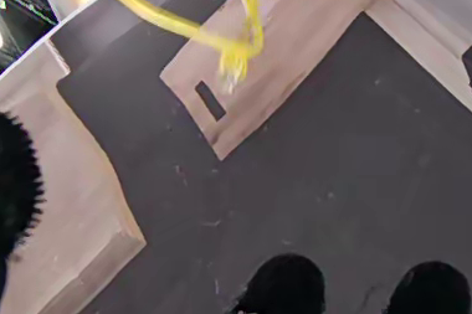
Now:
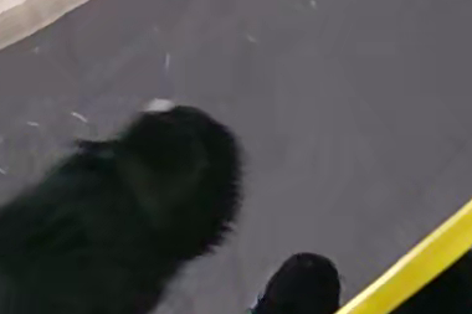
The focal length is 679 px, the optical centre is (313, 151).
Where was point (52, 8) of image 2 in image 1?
[104, 272]
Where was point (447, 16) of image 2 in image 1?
[448, 168]
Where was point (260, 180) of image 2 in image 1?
out of view
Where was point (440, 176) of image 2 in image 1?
out of view
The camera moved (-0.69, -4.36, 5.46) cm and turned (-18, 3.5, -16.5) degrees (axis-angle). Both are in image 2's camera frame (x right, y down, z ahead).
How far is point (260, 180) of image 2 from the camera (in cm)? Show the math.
In image 1: out of view, so can't triangulate
Depth by eye ≈ 70.6 cm
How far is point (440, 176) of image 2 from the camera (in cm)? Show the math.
In image 1: out of view, so can't triangulate
Depth by eye ≈ 64.6 cm
